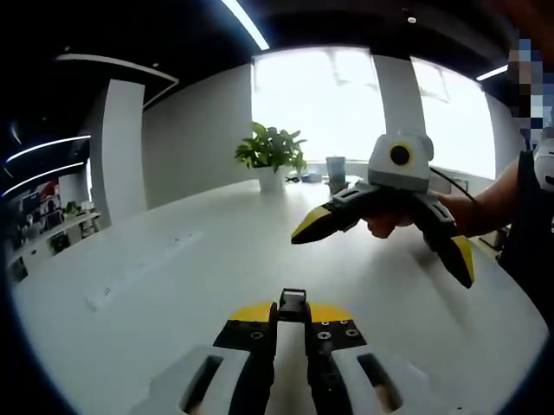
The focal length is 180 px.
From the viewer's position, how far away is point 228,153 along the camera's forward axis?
2335 mm

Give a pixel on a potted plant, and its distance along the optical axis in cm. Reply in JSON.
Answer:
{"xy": [271, 154], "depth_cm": 83.3}

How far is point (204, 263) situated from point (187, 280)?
0.05 meters

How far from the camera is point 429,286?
0.16 metres

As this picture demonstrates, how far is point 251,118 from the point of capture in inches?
85.34

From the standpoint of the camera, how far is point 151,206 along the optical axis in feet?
8.86

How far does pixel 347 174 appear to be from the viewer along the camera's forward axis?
2162mm

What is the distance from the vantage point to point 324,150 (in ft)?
7.29

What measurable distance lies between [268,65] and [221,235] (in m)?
2.77

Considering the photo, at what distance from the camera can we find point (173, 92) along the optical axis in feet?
7.07

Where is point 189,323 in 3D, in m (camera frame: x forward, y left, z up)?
(0.146, 0.099, -0.109)

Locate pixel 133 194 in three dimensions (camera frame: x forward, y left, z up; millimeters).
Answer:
(1911, 2136, 330)

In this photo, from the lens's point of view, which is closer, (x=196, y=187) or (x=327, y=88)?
(x=327, y=88)

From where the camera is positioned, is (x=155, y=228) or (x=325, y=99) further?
(x=325, y=99)

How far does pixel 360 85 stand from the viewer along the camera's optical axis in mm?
1813

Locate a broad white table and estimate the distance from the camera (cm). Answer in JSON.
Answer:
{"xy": [173, 285], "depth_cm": 20.7}

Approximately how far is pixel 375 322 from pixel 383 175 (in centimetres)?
15.9

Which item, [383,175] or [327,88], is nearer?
[383,175]

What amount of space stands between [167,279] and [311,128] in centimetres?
237.6
